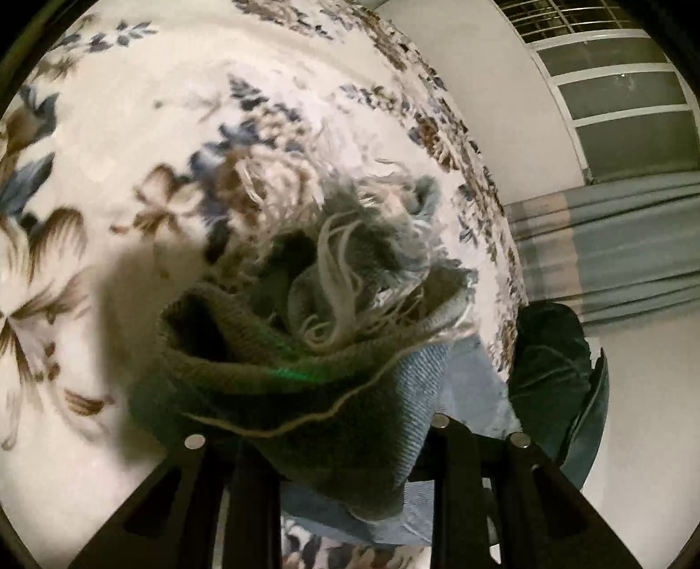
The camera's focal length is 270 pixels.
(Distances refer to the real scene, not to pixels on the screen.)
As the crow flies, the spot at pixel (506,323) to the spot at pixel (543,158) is 95.5 centimeters.
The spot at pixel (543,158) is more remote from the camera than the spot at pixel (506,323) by 25.8 centimeters.
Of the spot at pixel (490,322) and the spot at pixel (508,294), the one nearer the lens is the spot at pixel (490,322).
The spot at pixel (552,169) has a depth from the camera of 103.0 centimeters.
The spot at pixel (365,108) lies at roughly 42.4 centimeters from the camera.
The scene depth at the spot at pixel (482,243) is 71.2 centimeters.
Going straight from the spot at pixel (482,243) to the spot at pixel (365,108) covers 49.8 centimeters.
